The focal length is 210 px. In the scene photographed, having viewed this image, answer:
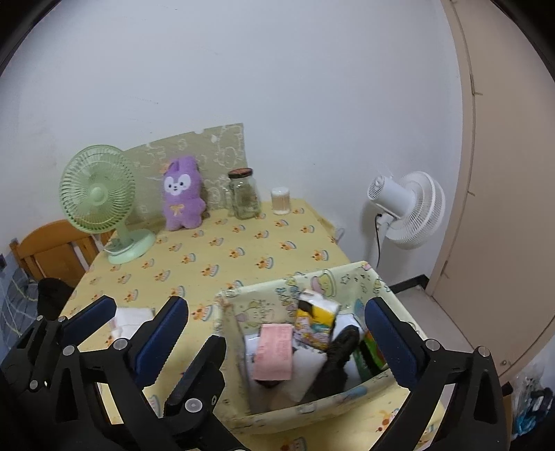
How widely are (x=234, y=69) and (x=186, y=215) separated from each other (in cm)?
47.6

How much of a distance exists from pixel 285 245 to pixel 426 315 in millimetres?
1136

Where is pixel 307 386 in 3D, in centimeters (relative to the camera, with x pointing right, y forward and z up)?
(3.2, 17.7, -15.0)

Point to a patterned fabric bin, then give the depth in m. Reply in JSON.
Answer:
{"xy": [312, 406], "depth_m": 0.121}

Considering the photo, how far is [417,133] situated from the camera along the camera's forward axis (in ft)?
2.221

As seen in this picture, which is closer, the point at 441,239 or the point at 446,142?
the point at 446,142

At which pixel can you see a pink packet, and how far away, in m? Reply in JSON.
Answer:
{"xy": [274, 349], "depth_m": 0.211}

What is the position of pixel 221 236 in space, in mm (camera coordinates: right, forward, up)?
(-145, 555, 3)

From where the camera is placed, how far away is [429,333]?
2.972ft

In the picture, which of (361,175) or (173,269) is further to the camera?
(361,175)

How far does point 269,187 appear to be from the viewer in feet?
2.350

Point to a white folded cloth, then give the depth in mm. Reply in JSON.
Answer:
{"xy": [133, 317], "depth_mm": 275}

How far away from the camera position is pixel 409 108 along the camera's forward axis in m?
0.620

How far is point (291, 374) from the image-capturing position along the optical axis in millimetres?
182

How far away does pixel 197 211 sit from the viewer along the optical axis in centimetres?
60.2

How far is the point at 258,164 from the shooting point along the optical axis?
2.199 ft

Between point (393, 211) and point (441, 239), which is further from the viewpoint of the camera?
point (441, 239)

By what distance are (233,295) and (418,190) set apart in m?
0.686

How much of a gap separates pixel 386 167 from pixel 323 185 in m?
0.285

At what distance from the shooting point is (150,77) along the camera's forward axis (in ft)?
1.447
